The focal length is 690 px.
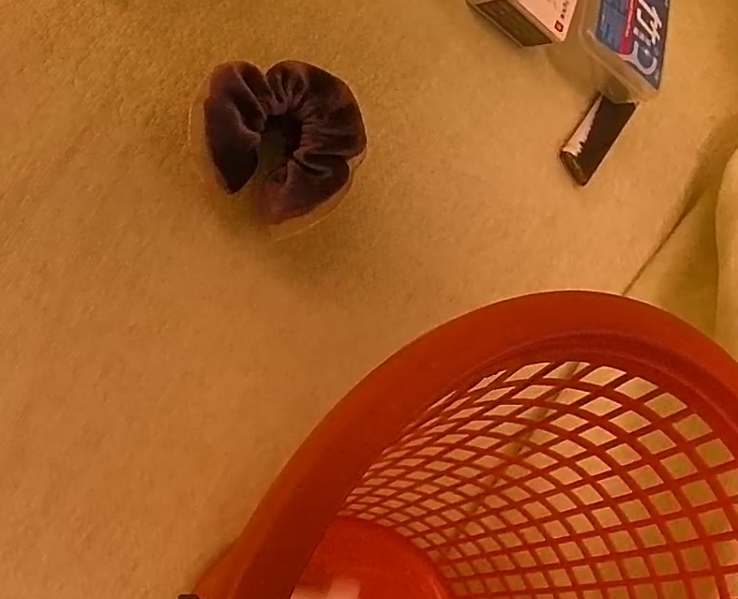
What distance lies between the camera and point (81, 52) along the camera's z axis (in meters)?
0.21

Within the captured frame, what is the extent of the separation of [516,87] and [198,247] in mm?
171

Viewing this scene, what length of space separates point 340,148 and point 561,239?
15.3 cm

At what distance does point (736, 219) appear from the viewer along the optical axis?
365 mm

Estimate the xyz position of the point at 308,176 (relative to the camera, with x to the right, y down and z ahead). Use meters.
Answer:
(-0.019, -0.041, 0.232)

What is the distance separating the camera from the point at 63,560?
0.759 ft

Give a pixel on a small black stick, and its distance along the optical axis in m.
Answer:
[596, 138], 0.340 m

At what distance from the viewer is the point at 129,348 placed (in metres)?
0.23

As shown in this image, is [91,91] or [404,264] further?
[404,264]

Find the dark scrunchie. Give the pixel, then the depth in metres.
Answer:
(281, 138), 0.232 metres

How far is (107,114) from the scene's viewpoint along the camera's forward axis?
220 mm

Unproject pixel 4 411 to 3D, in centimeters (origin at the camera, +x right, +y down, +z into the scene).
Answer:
(-12.4, 3.6, 21.4)

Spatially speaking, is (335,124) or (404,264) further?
(404,264)

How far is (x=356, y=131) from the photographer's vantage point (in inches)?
9.29

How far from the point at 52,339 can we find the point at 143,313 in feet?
0.11

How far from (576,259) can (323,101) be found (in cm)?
17.5

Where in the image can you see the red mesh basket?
(718, 399)

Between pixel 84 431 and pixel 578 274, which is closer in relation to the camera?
pixel 84 431

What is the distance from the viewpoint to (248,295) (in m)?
0.26

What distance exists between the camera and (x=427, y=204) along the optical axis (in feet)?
0.97

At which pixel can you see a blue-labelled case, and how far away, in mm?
(629, 11), 309 mm
